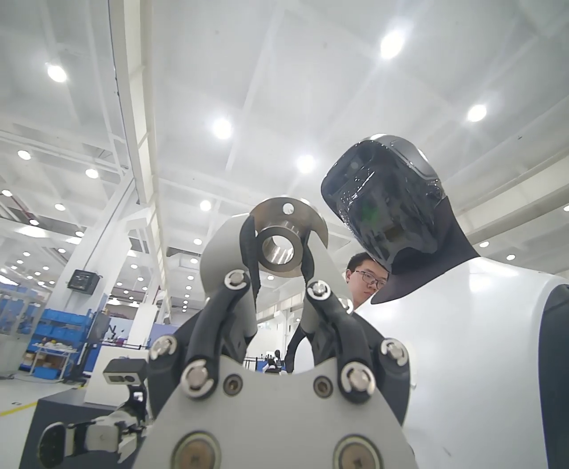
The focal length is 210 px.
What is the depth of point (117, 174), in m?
5.757
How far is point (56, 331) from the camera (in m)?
4.380
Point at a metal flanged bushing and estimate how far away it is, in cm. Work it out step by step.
Location: (283, 220)
Edge pixels: (284, 196), (299, 276)
Size in the image = √((299 − 284)² + (276 − 196)²) = 81 px
Real size ≈ 5.4 cm
Distance from the camera = focal length × real size / size in the image = 210 × 5.4 / 81 = 14.0 cm
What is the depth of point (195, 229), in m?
7.915
